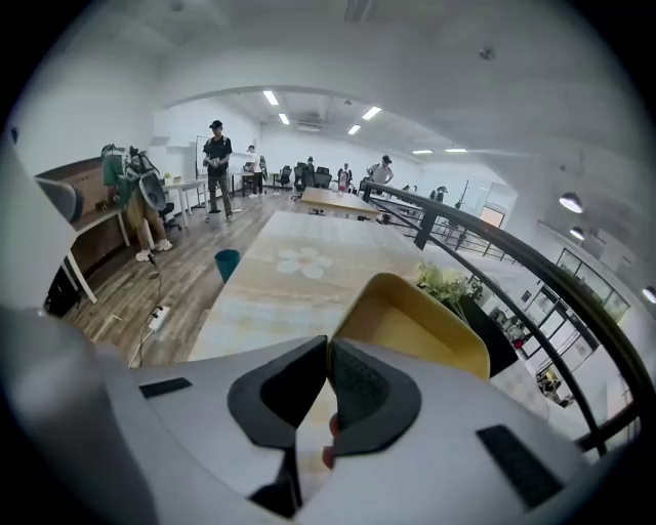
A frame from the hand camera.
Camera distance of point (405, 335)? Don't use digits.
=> One hundred forty millimetres.
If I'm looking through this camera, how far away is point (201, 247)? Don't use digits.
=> One thousand seven hundred sixty-six millimetres.
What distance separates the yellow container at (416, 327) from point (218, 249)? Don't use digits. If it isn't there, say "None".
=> Two thousand three hundred three millimetres.
